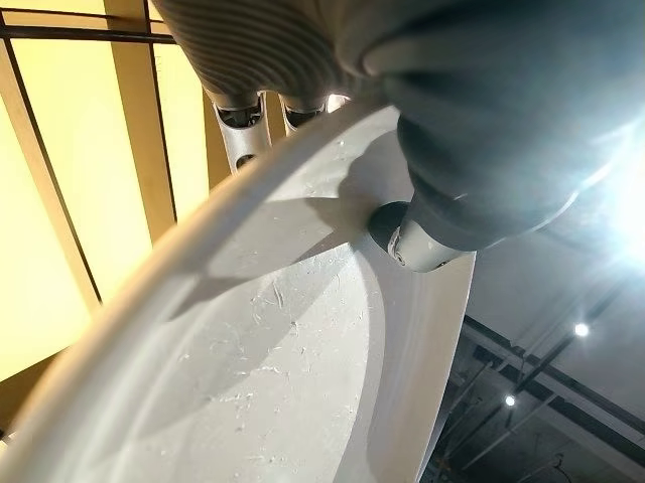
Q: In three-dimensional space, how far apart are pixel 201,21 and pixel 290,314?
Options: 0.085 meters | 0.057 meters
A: 0.085 meters
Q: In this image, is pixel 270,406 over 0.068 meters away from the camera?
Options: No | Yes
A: Yes
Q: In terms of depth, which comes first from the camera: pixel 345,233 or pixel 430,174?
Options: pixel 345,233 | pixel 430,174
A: pixel 430,174
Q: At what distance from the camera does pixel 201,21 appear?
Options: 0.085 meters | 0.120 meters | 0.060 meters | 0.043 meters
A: 0.060 meters
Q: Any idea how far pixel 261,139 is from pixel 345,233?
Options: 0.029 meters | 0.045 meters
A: 0.045 meters
